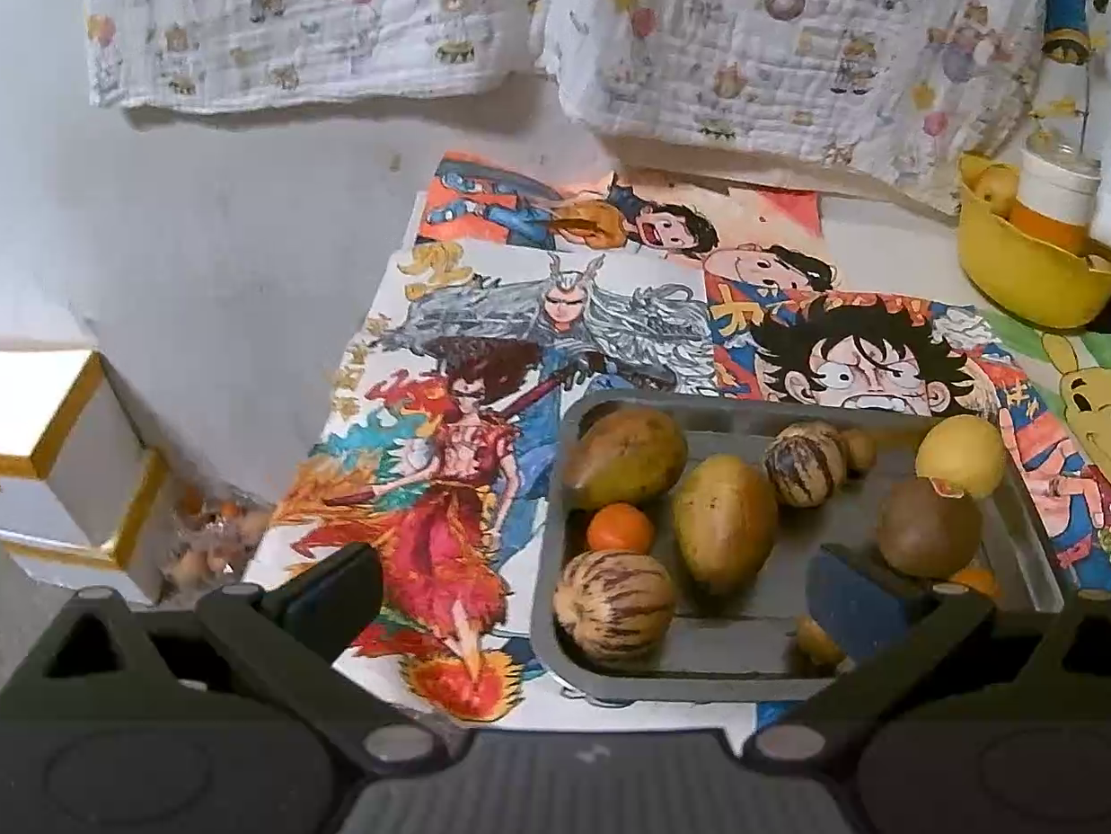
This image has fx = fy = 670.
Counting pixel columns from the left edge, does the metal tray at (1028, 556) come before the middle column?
no
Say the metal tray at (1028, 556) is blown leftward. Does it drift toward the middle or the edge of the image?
the middle
